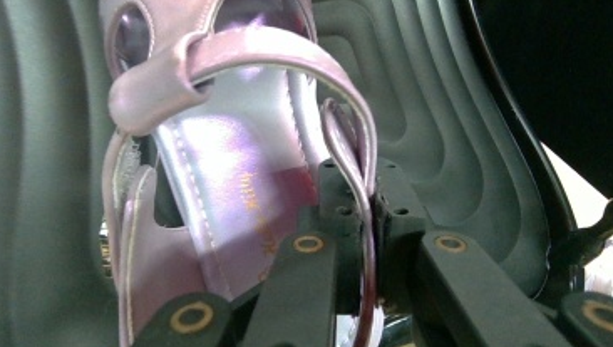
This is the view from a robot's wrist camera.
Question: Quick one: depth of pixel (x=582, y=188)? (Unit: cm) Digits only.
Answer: 41.6

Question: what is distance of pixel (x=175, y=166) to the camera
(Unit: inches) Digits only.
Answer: 4.5

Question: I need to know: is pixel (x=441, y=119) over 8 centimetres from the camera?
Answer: yes

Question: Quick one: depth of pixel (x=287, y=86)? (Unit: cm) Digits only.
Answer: 13.1

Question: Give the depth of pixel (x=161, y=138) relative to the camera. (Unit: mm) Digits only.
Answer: 113

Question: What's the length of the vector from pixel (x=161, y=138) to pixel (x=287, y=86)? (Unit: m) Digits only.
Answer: 0.047

